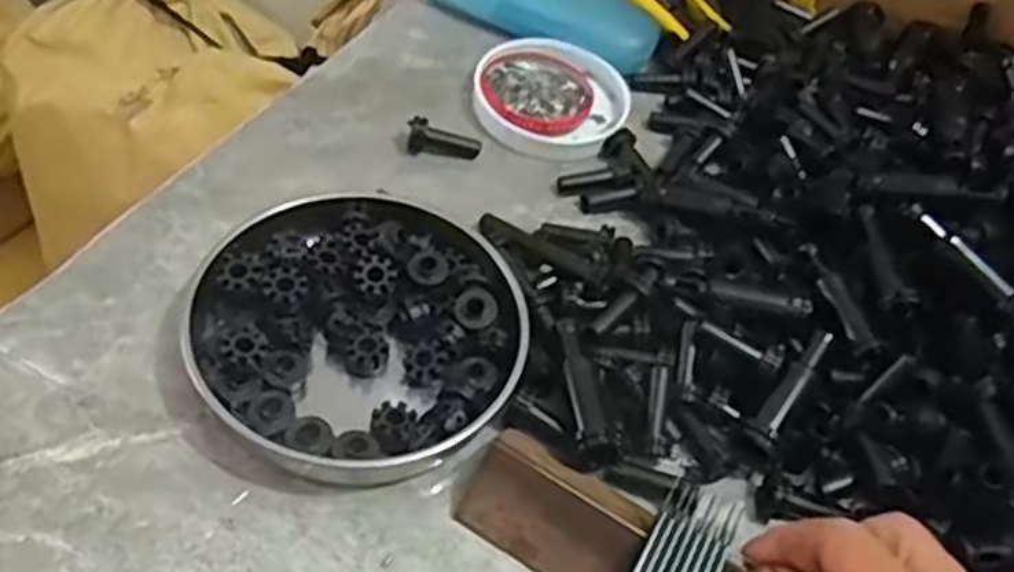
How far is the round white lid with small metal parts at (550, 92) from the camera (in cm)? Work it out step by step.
Edges: (471, 99), (631, 99)
Physical span ≈ 9.1 cm
Span in pixels = 631 − 471 = 160 px
Focal length ≈ 890 px
Distance from the camera = focal length × physical span / span in pixels = 890 × 9.1 / 160 = 50.6 cm
